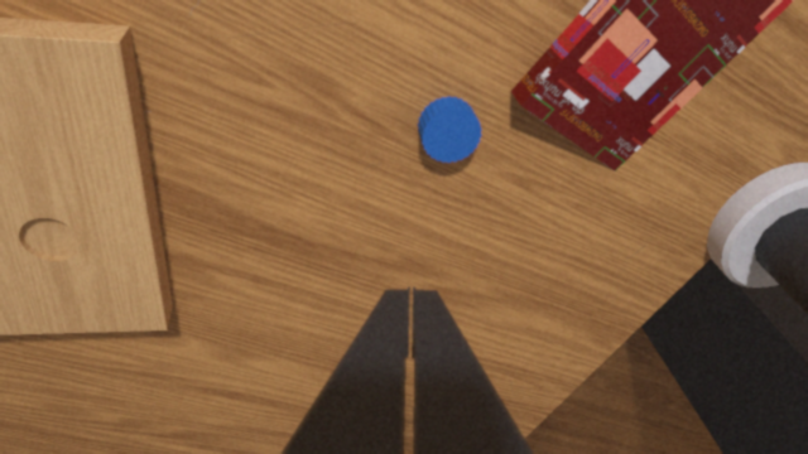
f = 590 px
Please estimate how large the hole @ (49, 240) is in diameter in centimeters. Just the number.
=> 2.7
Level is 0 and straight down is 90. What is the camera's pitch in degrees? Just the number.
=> 52
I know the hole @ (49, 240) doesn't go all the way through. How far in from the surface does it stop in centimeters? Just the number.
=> 0.4
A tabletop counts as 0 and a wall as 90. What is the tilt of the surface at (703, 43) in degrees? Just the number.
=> 11
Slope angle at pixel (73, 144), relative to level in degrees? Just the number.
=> 0
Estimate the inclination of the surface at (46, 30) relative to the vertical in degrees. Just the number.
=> 1
